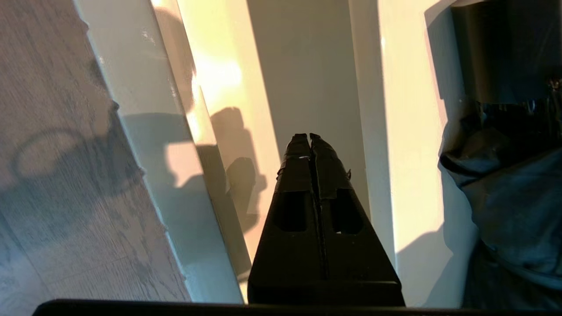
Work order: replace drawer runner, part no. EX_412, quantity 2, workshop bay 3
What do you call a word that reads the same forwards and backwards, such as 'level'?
A palindrome
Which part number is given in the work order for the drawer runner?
The part number is EX_412.
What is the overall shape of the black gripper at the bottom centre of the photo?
A tapering wedge, narrower at the top
Does the camera see the point at (x=407, y=162) from a shorter distance than the point at (x=174, y=279)? True or false?
true
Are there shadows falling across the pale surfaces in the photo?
Yes, dark shadows fall across the pale surfaces.
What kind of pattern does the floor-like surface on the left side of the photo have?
Wood grain
